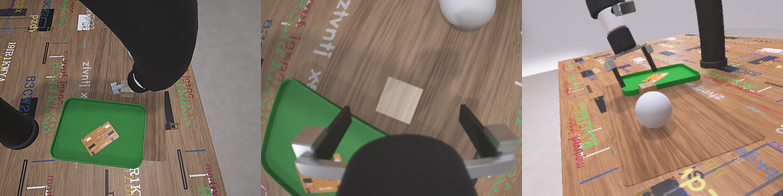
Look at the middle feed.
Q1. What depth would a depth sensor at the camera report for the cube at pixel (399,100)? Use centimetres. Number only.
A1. 17

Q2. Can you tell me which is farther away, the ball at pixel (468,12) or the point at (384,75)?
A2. point at (384,75)

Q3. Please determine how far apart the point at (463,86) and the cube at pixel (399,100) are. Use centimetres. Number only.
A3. 9

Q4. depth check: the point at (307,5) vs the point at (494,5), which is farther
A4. point at (307,5)

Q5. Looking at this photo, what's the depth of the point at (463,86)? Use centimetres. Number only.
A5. 19

